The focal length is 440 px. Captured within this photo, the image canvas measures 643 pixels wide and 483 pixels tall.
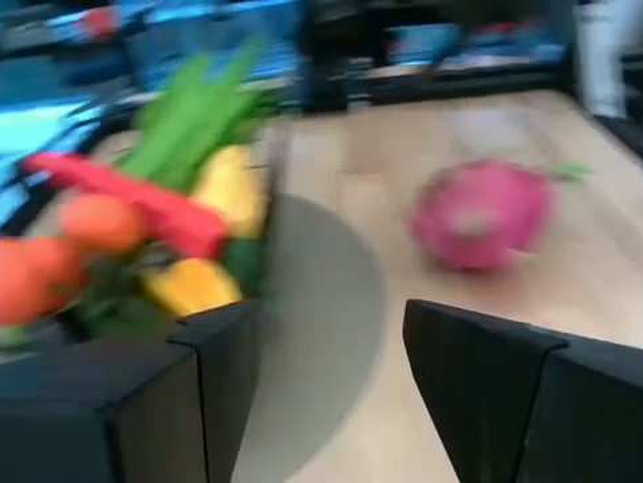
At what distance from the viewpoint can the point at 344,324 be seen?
0.354 metres

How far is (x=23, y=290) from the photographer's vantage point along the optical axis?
21.5 cm

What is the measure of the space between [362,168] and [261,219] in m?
0.226

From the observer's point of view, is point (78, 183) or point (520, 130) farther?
point (520, 130)

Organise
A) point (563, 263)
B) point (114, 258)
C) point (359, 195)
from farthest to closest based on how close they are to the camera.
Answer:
point (359, 195) → point (563, 263) → point (114, 258)

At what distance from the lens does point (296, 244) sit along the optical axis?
0.443 metres

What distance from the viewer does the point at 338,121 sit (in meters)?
0.684

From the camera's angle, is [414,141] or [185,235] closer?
[185,235]

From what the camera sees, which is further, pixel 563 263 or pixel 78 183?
pixel 563 263

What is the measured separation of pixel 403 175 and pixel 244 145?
21.9 cm

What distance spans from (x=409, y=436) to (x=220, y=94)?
0.326 metres

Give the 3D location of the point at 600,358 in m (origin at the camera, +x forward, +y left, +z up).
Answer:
(0.060, -0.038, -0.016)

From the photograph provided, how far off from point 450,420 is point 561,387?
0.102ft

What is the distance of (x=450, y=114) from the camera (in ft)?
2.193

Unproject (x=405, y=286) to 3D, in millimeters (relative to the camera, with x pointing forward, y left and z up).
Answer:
(385, -73, -39)

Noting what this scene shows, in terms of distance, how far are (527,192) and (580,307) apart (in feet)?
0.332

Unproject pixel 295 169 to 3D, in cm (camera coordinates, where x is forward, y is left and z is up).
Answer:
(57.4, 3.5, 9.4)

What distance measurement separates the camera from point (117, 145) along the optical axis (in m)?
0.696

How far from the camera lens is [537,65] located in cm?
73.9

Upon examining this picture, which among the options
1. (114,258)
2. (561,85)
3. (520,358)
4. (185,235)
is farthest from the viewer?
(561,85)

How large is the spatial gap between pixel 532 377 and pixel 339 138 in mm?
594

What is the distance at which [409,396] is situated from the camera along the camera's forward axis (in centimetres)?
29.9

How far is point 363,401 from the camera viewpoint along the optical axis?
0.297 meters
